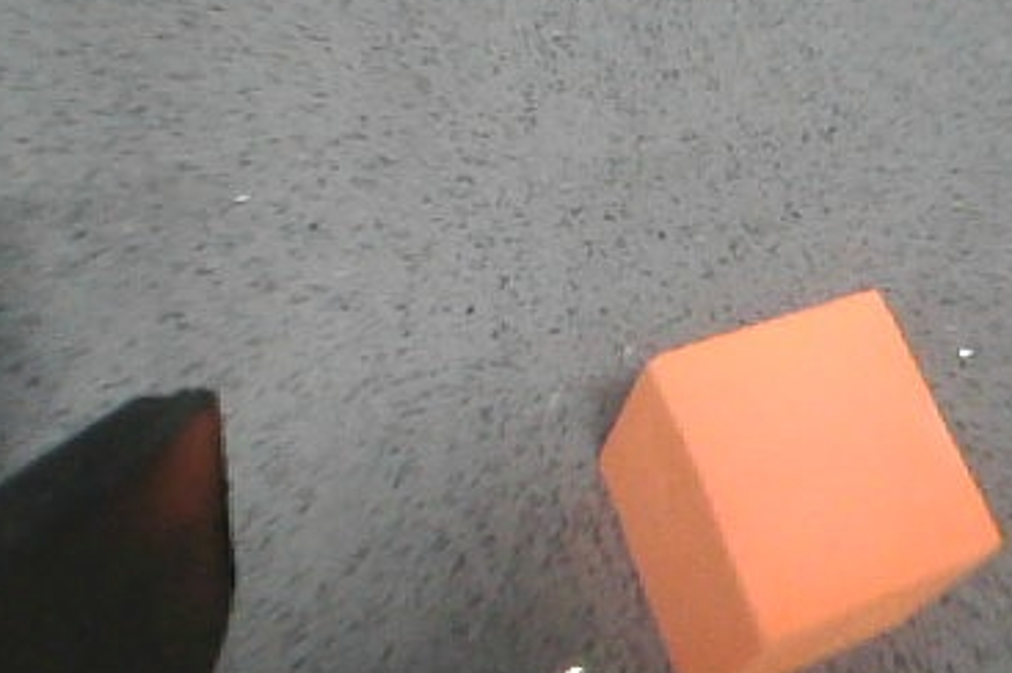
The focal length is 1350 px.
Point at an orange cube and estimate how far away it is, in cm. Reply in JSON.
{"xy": [798, 500], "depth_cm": 27.3}
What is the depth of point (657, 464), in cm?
29.1
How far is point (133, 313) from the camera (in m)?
0.324
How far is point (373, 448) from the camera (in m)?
0.321
